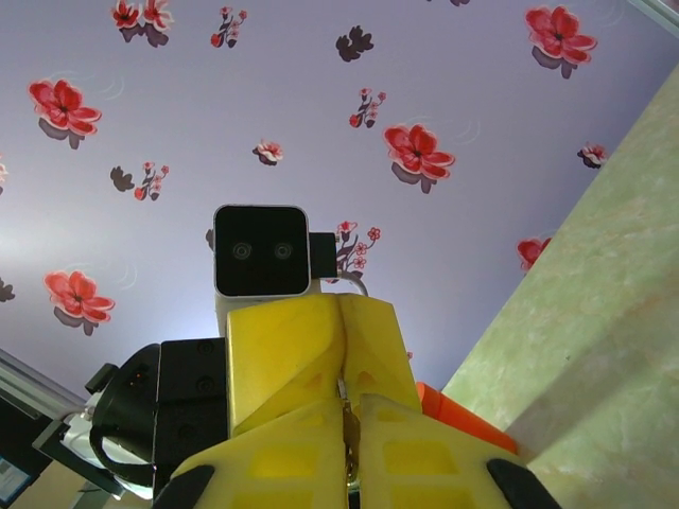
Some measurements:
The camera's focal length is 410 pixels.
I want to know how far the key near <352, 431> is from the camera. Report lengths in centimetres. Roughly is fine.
That's 7cm.

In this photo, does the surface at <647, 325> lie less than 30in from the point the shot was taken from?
Yes

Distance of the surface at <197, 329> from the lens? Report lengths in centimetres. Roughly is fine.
67cm or so.

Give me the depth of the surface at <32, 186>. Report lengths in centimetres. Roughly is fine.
Estimated at 65cm.

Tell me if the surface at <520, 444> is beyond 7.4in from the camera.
Yes

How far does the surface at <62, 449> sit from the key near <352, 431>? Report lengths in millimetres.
About 415mm apart.

